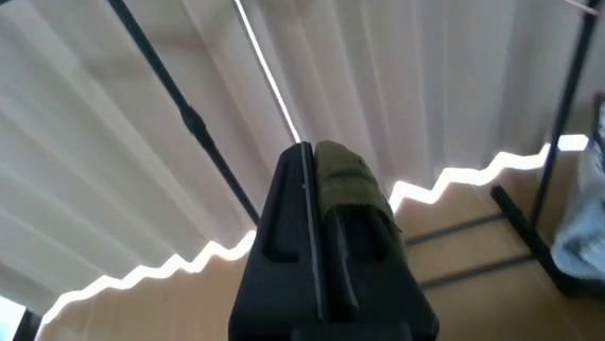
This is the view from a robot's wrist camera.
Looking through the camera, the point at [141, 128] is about 1003 millimeters away.
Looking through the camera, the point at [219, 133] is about 1029 millimeters away.
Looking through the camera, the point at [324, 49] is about 882 millimeters away.
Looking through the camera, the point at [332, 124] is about 1044 millimeters away.
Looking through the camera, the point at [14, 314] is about 1395 millimeters away.
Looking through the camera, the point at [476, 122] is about 1067 millimeters away.
